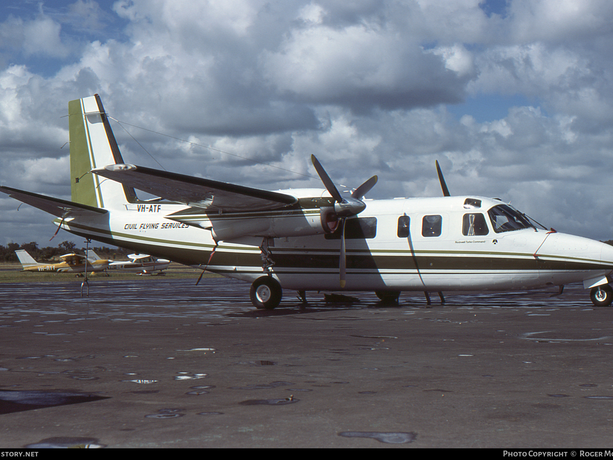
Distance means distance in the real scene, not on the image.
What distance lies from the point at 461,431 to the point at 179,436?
2.07m

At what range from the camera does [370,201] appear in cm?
1920

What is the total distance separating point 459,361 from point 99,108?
60.9ft

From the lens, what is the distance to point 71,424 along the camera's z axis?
4.64 meters

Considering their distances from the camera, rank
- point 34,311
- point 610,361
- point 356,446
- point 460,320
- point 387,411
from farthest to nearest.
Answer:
point 34,311, point 460,320, point 610,361, point 387,411, point 356,446

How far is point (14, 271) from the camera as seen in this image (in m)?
77.9

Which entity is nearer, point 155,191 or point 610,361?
point 610,361

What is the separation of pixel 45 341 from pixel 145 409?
5.77m

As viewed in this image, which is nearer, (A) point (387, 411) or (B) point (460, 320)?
(A) point (387, 411)

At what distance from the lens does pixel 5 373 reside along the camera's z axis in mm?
7015

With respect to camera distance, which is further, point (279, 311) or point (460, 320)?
point (279, 311)

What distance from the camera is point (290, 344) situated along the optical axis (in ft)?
31.9

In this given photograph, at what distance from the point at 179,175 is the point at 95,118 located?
8575mm

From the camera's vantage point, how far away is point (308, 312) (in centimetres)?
1670

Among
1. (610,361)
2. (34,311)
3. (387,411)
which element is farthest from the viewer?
(34,311)

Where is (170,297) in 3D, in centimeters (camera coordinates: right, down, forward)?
(-554, 277, 2406)

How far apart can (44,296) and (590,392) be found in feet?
80.0

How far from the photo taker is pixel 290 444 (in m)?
4.05

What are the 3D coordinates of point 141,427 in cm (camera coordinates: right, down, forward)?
(-127, 152, 455)

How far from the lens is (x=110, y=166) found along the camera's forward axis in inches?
587

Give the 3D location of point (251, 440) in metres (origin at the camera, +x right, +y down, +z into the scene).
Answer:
(-0.39, 1.48, 4.16)

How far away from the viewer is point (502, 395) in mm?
5597

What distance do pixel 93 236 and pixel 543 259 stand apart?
50.7 feet
